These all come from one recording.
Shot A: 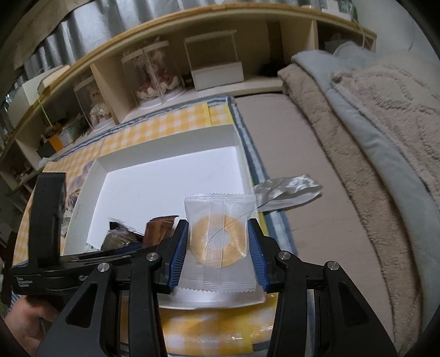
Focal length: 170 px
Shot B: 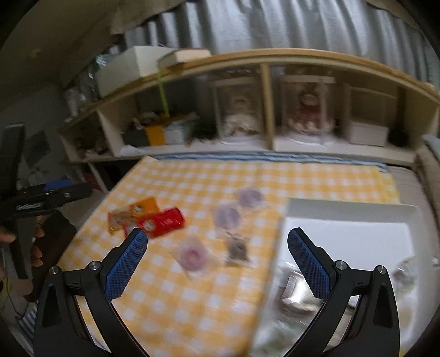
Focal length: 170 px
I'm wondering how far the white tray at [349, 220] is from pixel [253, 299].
~8.3 inches
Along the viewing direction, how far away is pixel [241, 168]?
~15.7 inches
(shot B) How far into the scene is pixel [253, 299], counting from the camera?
~7.2 inches
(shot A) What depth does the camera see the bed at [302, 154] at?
~11.4 inches
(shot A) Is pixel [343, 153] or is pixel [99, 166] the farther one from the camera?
Pixel [99, 166]
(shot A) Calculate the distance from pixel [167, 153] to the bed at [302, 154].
~10.1 inches
